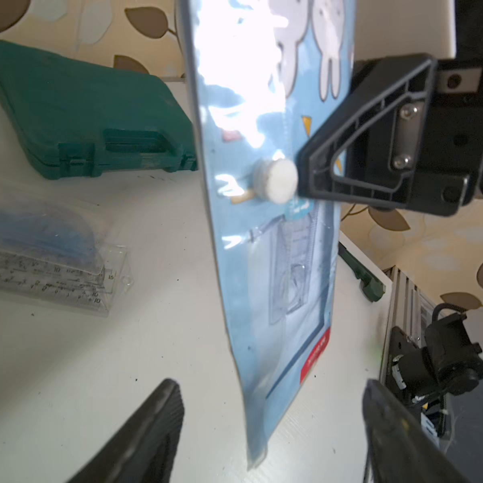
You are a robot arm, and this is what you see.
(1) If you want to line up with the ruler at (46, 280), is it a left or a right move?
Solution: left
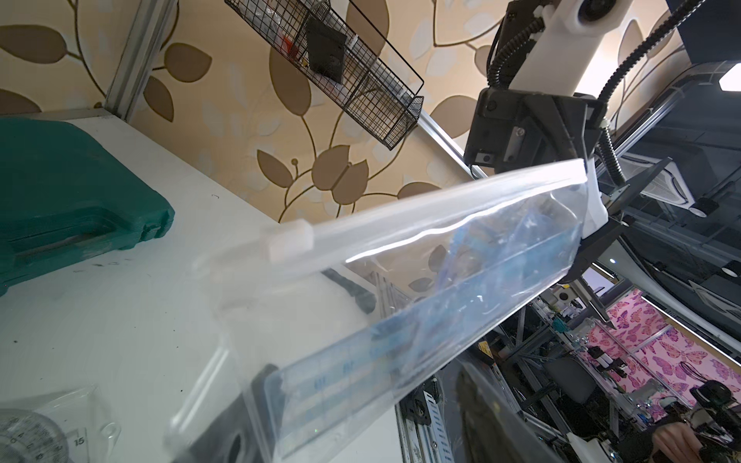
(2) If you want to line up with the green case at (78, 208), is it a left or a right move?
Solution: left
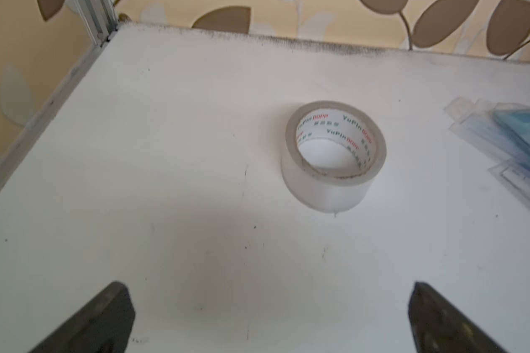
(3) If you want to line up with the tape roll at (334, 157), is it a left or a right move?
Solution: right
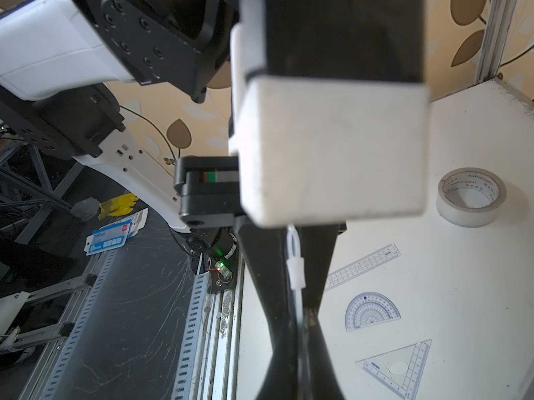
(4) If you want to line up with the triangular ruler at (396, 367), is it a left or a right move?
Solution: right
